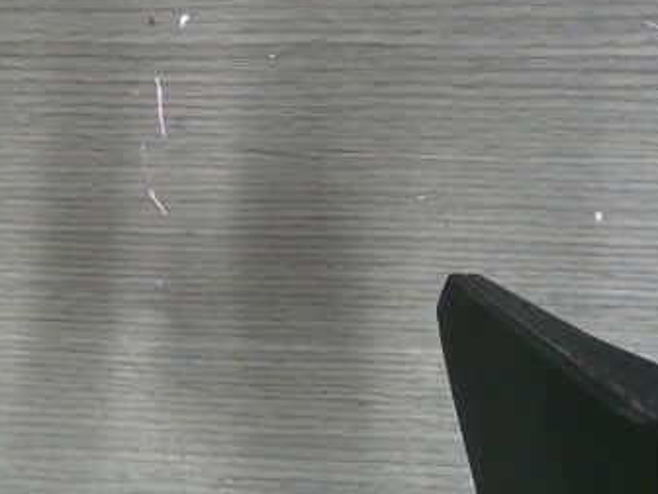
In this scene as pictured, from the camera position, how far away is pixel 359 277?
0.23 metres

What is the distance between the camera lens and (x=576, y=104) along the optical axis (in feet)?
0.78

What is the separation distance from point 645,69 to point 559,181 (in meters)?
0.04

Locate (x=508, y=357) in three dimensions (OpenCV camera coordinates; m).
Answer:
(0.024, 0.015, 0.123)

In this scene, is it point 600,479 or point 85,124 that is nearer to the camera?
point 600,479

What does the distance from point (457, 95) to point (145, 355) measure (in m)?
0.11

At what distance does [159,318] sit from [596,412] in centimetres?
15.3

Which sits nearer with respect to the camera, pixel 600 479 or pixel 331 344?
pixel 600 479

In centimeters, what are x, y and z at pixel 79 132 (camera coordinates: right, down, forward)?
(-6.9, -3.2, 22.7)

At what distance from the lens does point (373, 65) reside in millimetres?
232

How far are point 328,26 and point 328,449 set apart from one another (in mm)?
115

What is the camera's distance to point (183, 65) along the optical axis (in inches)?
8.99

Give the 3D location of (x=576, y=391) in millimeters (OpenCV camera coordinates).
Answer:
(27, 16, 102)

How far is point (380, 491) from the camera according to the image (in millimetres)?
236

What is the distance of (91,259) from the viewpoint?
22.9 cm

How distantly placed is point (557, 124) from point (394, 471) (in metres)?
0.10

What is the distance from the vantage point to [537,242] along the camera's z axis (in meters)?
0.24

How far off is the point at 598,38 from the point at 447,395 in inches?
4.09

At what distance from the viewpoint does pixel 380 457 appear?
0.24 m

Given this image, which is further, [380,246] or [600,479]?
[380,246]

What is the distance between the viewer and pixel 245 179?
231 mm
